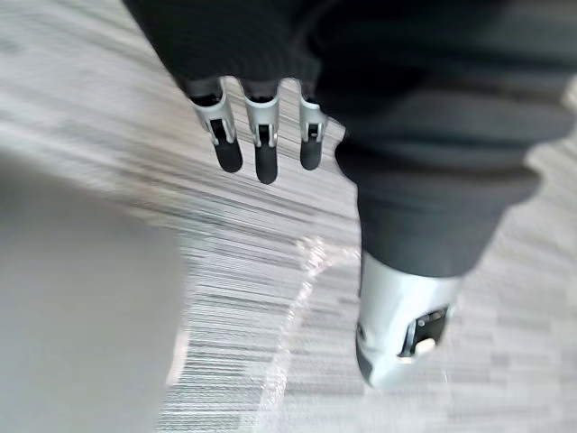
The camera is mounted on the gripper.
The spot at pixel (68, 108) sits 0.474 m from the camera.
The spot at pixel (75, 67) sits 0.480 m from the camera.
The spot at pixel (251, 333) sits 0.582 m from the camera.
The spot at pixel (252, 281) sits 0.586 m from the camera.
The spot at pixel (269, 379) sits 0.592 m from the camera.
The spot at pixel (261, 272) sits 0.594 m from the camera.
